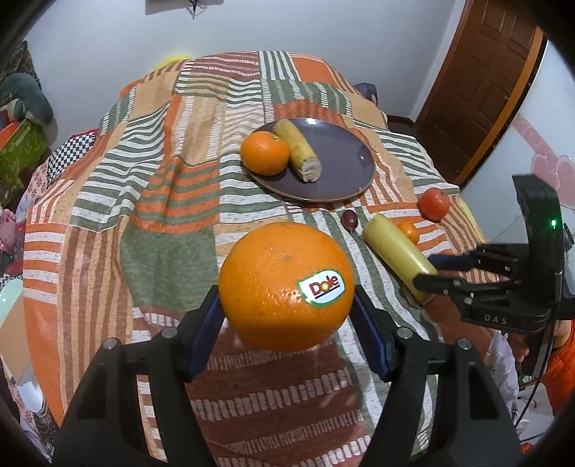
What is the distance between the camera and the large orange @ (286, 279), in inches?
about 3 inches
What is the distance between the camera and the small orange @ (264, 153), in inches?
about 10 inches
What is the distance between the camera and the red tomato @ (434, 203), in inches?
about 11 inches
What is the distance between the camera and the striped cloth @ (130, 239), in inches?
about 7 inches
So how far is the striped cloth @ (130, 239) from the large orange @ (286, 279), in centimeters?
about 19 centimeters
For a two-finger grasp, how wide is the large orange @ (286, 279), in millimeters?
about 61 millimeters
